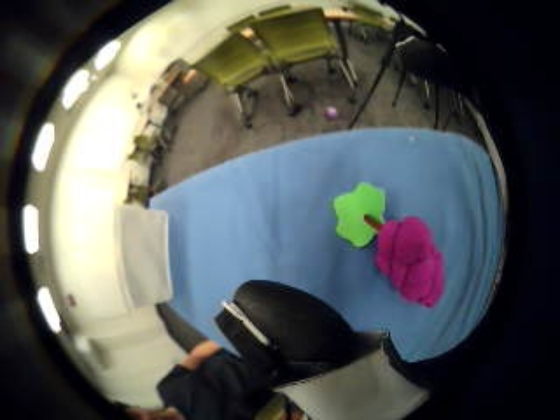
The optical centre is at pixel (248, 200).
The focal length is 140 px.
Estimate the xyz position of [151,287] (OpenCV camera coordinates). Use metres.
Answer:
(-0.320, 0.286, 0.331)

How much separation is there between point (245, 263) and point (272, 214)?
0.103 meters

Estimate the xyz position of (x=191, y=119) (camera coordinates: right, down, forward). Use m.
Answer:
(-1.069, -1.519, 2.173)

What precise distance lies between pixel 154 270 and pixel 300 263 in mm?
443

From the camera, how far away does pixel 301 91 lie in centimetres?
102.0

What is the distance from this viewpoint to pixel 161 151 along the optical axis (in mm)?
2724

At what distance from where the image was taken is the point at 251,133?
1289mm

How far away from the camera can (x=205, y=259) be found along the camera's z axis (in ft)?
0.962

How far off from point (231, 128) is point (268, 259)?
1.606 meters

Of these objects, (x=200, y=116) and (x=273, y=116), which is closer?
(x=273, y=116)

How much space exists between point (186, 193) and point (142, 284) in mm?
334

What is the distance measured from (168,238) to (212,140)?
1555 millimetres

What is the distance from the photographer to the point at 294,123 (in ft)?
3.384

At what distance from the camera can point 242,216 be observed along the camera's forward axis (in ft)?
0.819

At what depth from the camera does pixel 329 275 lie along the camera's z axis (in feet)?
0.515

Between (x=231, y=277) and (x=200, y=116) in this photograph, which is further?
(x=200, y=116)

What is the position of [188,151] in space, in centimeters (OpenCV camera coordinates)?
(-97.0, -79.5, 197.8)

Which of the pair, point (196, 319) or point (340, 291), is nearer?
point (340, 291)

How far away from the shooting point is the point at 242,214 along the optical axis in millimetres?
250

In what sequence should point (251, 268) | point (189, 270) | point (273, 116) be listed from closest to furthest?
point (251, 268) < point (189, 270) < point (273, 116)

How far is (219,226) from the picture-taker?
0.914ft

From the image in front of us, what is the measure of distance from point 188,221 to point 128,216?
19.6 cm

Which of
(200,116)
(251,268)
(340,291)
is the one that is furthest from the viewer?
(200,116)
